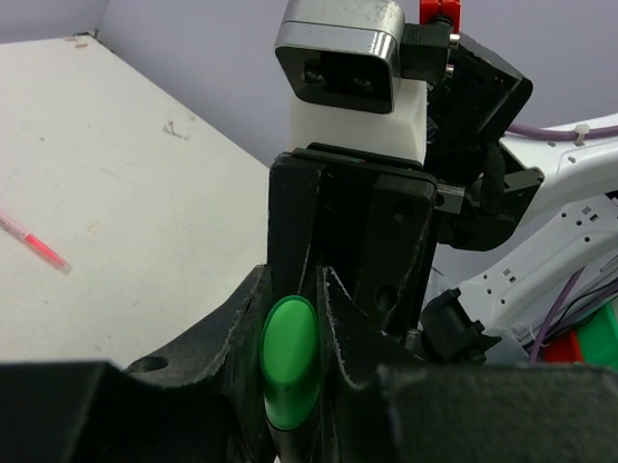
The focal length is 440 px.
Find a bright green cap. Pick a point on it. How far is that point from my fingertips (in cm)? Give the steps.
Where the fingertips would meet: pixel (300, 271), depth ≈ 14.8 cm
Bright green cap: pixel (288, 352), depth ≈ 10.9 cm
Forward = object depth - fingertip depth = 10.9 - 14.8 = -3.9 cm
Right of the fingertips ≈ -0.1 cm
Down from the fingertips ≈ 1.4 cm
Distance = √(forward² + right² + down²) = √((-3.9)² + (-0.1)² + 1.4²) = 4.1 cm
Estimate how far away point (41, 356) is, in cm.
36.9
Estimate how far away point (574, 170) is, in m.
0.315
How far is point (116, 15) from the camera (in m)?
0.827
